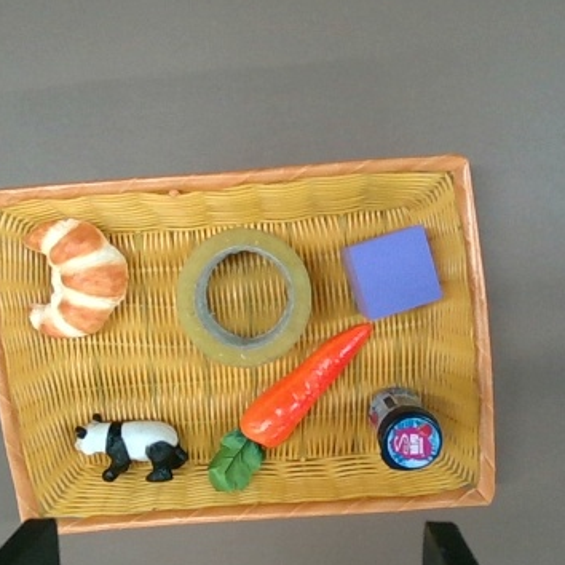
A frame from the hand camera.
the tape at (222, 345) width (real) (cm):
10.8
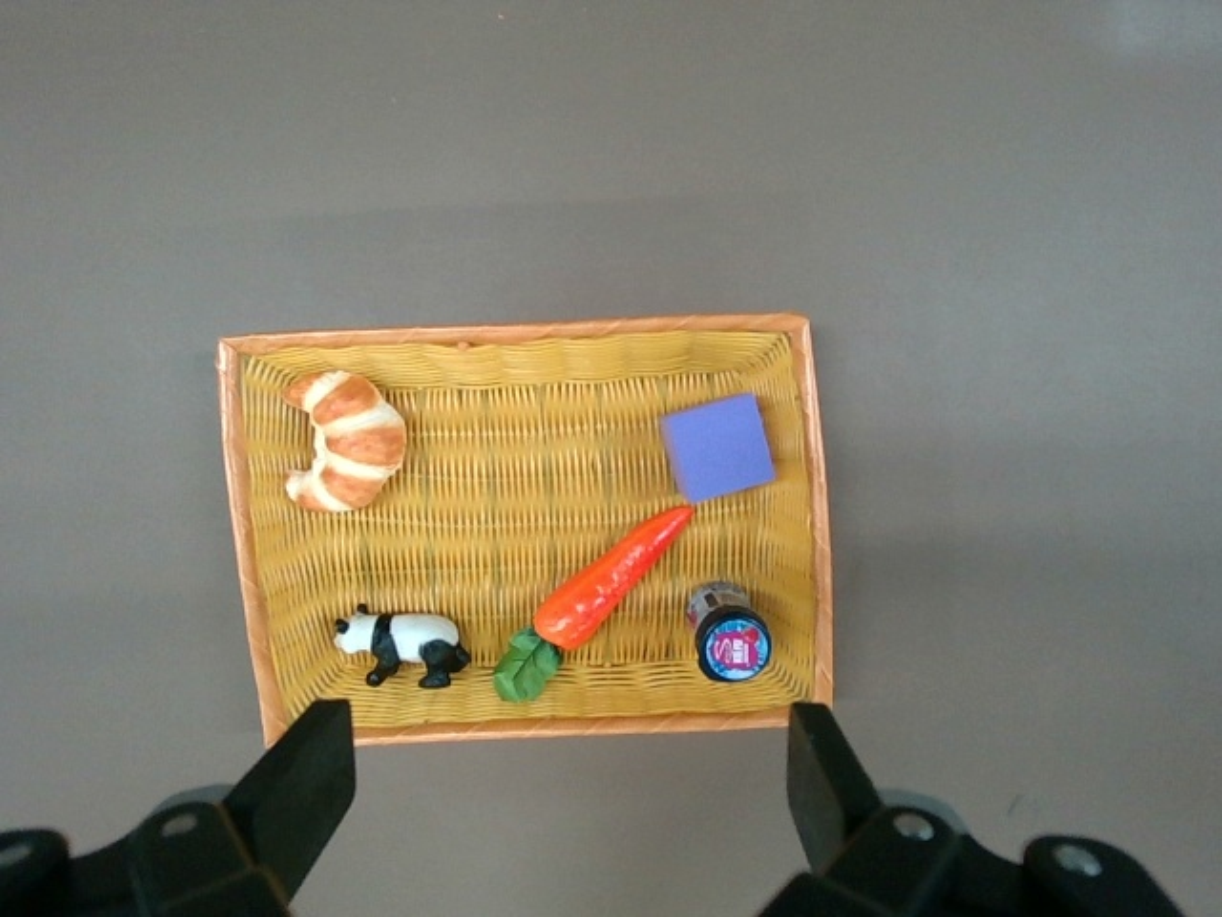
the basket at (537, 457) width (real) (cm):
27.8
